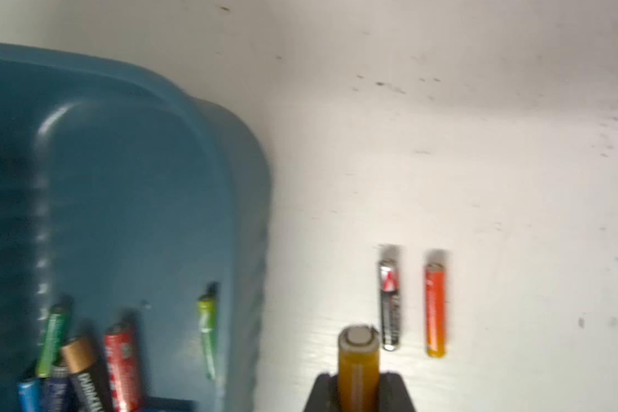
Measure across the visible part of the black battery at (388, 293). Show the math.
Actual span ≈ 4.4 cm
Opposite edges: (387, 258), (392, 350)
Apparent span = √((392 − 387)² + (350 − 258)²) = 92 px
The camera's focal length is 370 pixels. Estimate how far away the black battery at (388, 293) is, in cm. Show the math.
Distance from the camera = focal length × actual span ÷ apparent span = 370 × 4.4 ÷ 92 = 17.7 cm
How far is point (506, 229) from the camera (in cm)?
17.8
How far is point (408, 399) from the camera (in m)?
0.08
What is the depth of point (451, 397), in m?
0.19
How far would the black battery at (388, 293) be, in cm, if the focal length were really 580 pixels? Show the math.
Distance from the camera = focal length × actual span ÷ apparent span = 580 × 4.4 ÷ 92 = 27.7 cm
